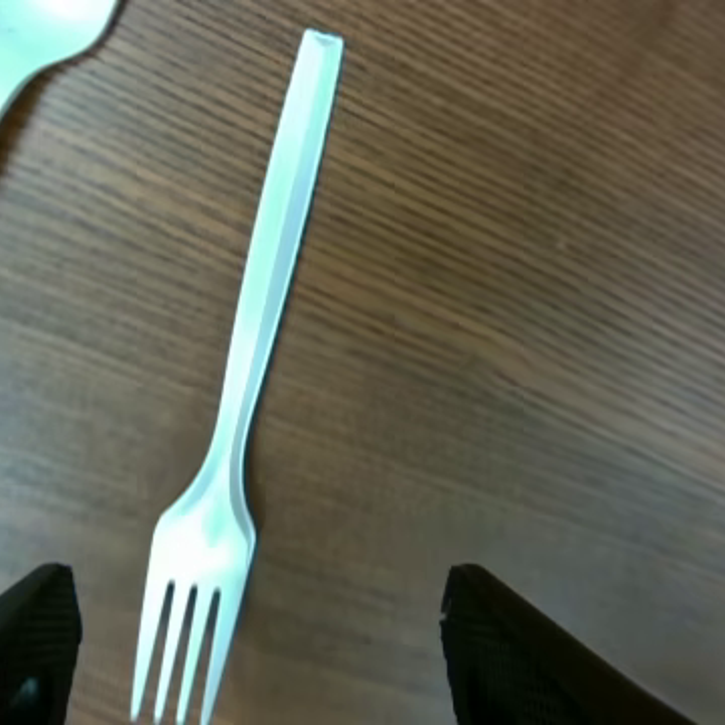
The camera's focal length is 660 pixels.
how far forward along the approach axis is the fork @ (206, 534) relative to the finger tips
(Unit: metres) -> 0.063
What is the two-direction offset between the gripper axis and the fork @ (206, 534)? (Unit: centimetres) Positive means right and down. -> -1.5, 4.3
